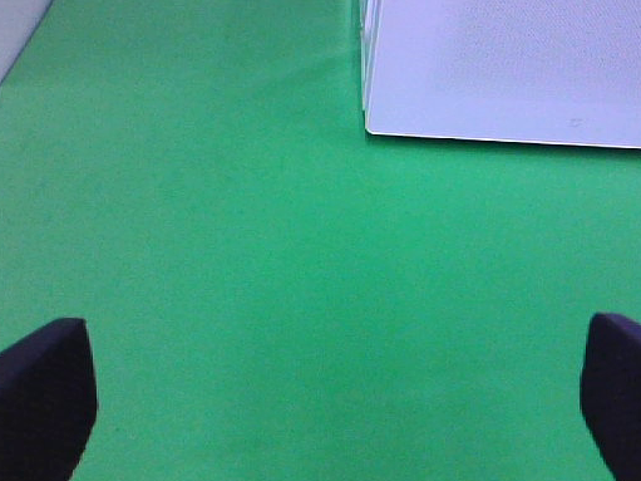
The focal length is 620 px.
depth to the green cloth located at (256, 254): 42.9cm
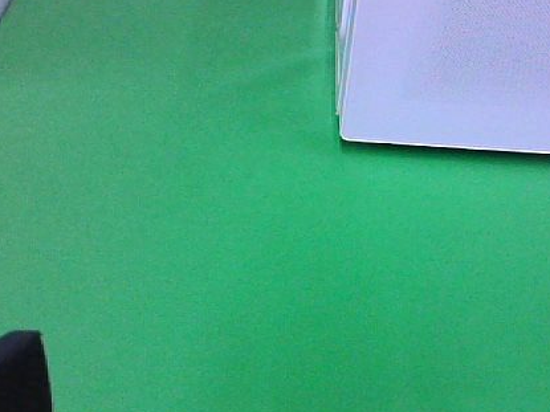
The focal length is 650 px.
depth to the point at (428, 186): 47.0cm
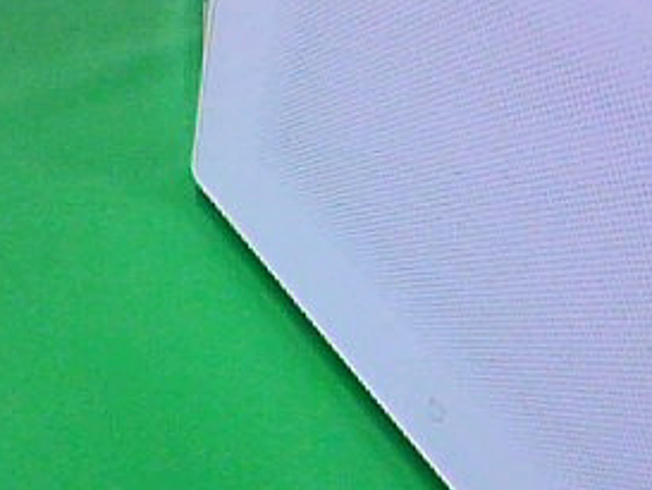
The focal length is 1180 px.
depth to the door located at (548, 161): 32.2cm
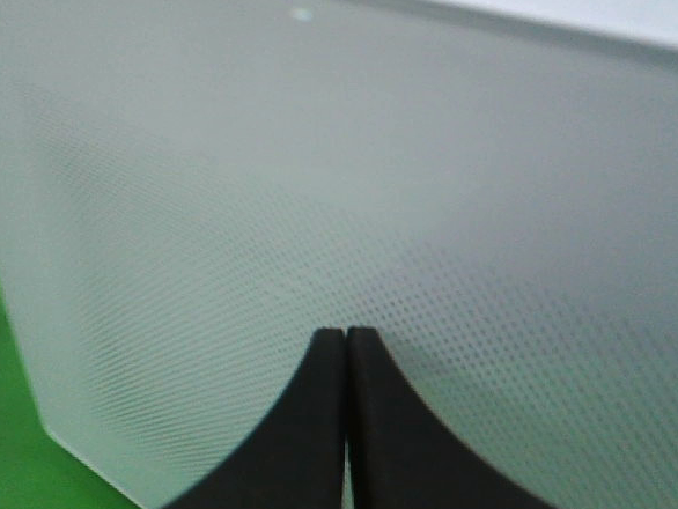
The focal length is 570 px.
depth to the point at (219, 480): 6.8cm
